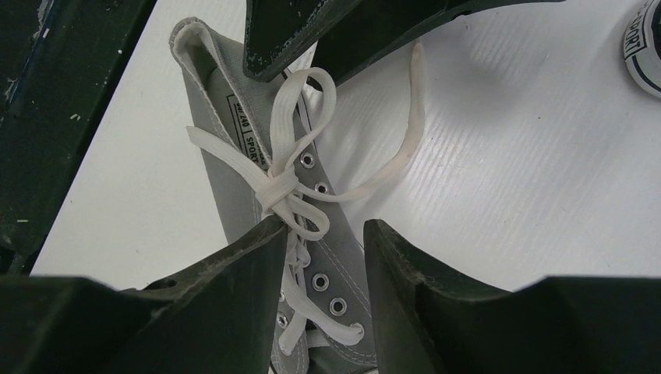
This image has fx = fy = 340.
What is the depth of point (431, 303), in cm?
6.1
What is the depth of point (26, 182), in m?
0.252
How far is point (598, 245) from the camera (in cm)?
19.9
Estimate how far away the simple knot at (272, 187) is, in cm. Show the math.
Real span ≈ 2.1 cm
Edge pixels: (259, 201), (293, 168)
Span in the image = √((293 − 259)² + (201 − 168)²) = 47 px
Distance from the camera = focal length × real span ÷ span in the image = 340 × 2.1 ÷ 47 = 15.2 cm
